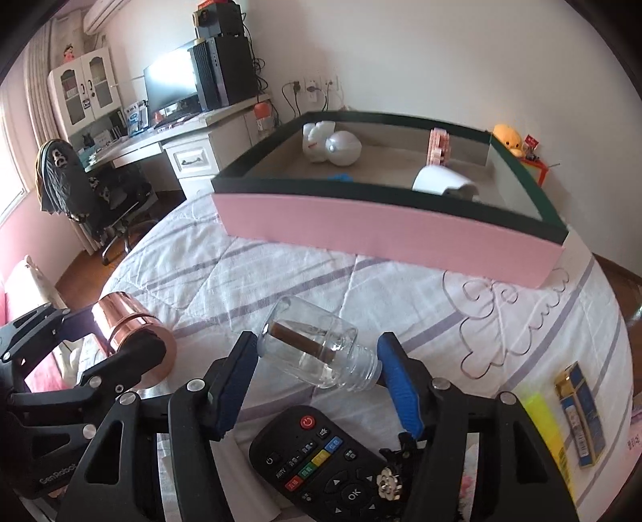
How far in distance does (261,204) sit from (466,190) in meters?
0.151

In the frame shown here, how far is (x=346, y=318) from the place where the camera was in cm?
14.9

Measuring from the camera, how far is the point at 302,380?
11.6 cm

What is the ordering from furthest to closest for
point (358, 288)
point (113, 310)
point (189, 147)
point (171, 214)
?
point (189, 147), point (171, 214), point (358, 288), point (113, 310)

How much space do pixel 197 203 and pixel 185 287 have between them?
13.9 centimetres

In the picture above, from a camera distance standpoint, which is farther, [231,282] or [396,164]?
[396,164]

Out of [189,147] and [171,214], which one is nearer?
[171,214]

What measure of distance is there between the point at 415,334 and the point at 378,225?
0.245 ft

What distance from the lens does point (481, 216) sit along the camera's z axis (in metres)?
0.127

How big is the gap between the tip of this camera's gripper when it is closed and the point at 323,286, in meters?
0.048

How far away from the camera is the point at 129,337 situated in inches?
3.92

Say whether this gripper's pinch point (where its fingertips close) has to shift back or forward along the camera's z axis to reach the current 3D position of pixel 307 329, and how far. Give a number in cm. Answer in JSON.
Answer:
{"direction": "back", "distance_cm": 2.0}

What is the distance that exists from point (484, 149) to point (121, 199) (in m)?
1.872

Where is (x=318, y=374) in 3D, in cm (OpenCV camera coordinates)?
(0.1, 4.4, 10.5)

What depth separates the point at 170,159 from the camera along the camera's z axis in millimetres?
911

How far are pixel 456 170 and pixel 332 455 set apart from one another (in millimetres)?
333

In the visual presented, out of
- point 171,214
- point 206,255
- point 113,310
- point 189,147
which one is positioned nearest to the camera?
point 113,310

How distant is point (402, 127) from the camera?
0.291 m

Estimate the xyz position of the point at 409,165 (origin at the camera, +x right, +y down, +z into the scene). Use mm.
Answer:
(118, -139, 276)

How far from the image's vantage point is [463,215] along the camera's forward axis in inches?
5.19

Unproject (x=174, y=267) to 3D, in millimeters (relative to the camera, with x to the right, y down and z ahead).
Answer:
(-127, -7, 196)

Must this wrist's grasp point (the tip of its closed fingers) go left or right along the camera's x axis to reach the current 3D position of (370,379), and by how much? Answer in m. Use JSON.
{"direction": "right", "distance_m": 0.023}

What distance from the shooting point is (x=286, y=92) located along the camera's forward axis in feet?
3.418

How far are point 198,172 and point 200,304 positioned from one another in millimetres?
1007

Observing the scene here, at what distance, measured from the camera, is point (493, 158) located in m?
0.244

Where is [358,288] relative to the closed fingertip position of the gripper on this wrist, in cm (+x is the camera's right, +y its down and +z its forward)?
(2.8, -2.8, 3.5)
